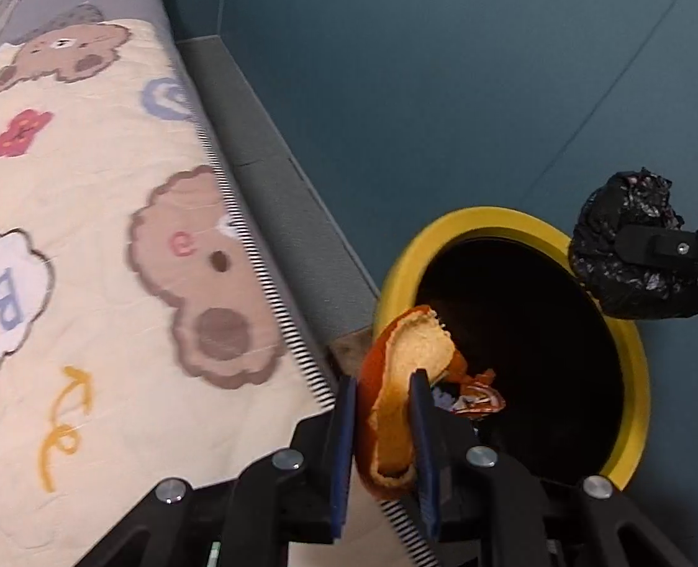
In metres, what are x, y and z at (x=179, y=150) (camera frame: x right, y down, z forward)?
(-0.157, -0.122, 0.312)

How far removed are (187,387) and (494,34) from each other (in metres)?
0.524

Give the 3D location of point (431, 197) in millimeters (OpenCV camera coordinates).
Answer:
(140, -147, 629)

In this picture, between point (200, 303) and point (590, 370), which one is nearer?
point (200, 303)

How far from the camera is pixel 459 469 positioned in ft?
0.242

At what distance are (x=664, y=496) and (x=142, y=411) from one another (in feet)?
2.127

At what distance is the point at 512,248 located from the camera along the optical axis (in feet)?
1.114

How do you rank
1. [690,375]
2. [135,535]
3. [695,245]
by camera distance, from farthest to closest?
[690,375] > [695,245] > [135,535]

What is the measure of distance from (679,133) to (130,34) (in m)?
0.694

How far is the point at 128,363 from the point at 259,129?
1.035 m

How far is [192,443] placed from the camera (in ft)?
0.650

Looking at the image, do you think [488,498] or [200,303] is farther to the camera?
[200,303]

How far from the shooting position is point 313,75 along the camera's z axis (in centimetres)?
81.9

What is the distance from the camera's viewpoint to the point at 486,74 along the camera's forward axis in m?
0.442

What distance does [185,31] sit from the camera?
1.260 m

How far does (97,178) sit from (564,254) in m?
0.439

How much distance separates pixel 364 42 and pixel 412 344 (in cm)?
69.5

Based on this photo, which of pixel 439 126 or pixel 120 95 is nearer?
pixel 120 95

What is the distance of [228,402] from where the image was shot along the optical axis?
216 mm

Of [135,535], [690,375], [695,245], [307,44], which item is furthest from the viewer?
[307,44]

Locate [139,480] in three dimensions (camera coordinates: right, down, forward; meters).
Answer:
(-0.127, 0.114, 0.179)

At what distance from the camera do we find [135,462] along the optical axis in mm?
184

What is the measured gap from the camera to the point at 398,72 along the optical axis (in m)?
0.586
